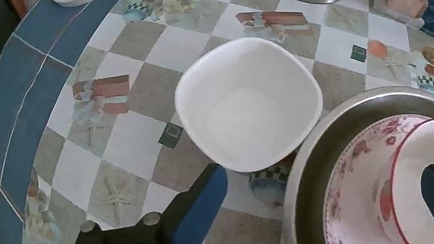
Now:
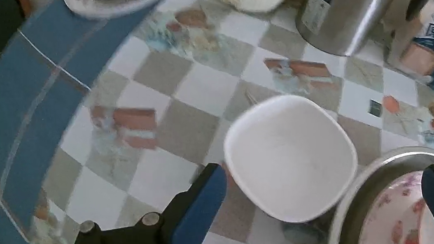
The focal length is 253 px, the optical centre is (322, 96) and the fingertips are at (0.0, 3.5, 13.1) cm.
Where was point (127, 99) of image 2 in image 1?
[104, 70]
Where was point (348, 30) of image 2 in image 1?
out of view
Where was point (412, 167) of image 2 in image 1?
[395, 110]
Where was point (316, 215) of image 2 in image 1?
[273, 162]
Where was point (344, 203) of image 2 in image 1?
[305, 149]
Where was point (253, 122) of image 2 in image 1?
[208, 67]
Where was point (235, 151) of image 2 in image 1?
[188, 98]
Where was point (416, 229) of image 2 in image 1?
[389, 180]
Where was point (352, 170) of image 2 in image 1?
[316, 112]
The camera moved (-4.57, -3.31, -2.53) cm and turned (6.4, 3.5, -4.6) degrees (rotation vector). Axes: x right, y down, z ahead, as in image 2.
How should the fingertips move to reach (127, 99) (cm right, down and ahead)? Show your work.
In image 1: (104, 70)
Lens distortion: too large to triangulate
Depth ≈ 23.4 cm
Right of the camera ≈ -23.0 cm
Down from the camera ≈ 0.3 cm
From the fingertips = (right, down, depth) - fingertips = (-23.0, 0.3, 23.4) - (0.0, 3.5, 13.1) = (-23.0, -3.2, 10.3) cm
Between the fingers? no
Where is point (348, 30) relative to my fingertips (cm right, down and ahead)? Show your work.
In image 1: out of view, so can't triangulate
Depth ≈ 36.1 cm
Right of the camera ≈ 3.8 cm
Down from the camera ≈ -9.8 cm
From the fingertips = (right, down, depth) - fingertips = (3.8, -9.8, 36.1) - (0.0, 3.5, 13.1) = (3.8, -13.3, 23.0) cm
Between the fingers? no
